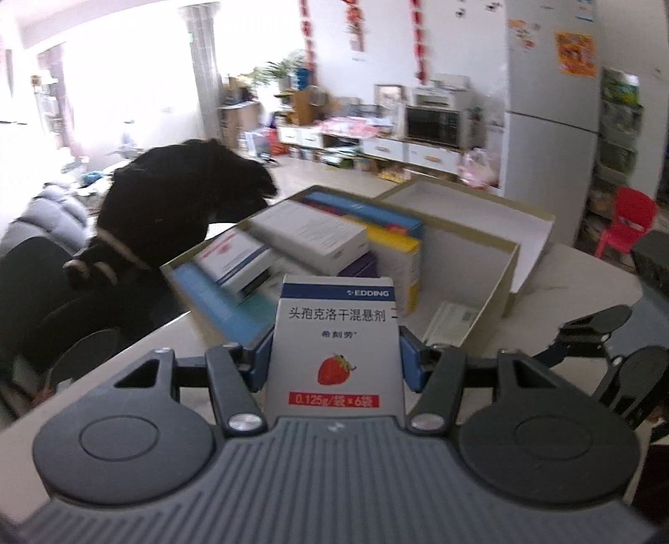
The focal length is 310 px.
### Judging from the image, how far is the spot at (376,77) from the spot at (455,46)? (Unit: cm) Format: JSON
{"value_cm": 88}

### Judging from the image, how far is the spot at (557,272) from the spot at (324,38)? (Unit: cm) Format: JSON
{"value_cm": 327}

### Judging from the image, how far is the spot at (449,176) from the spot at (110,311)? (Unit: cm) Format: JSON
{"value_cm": 230}

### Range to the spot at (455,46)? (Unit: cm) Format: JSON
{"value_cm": 183}

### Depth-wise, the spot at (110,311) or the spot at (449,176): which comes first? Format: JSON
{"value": "spot at (110,311)"}

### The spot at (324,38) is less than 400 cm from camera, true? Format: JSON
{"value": true}

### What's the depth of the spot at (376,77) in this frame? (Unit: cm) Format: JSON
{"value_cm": 252}

